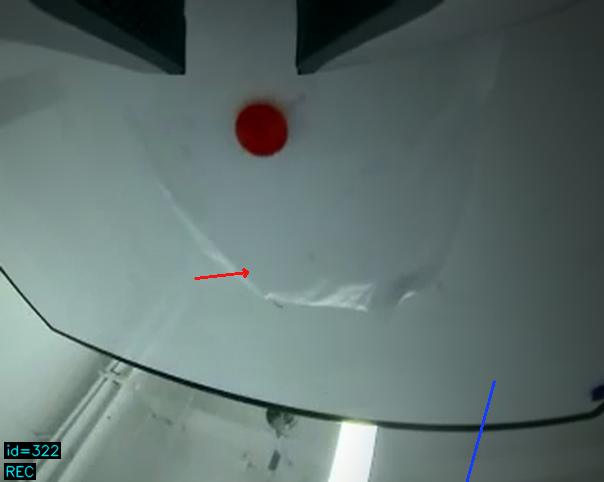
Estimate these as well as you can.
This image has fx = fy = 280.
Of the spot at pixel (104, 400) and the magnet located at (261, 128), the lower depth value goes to the magnet located at (261, 128).
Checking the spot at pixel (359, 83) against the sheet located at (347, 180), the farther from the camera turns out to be the sheet located at (347, 180).
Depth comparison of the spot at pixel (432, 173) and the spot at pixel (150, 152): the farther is the spot at pixel (150, 152).
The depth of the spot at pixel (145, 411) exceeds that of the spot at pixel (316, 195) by 1.887 m.
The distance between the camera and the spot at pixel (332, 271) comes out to 0.204 m.
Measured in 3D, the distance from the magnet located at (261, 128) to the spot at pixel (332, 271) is 0.111 m.
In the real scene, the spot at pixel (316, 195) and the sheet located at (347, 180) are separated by 0.021 m, point to point.
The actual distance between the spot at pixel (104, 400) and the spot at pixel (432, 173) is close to 2.327 m.
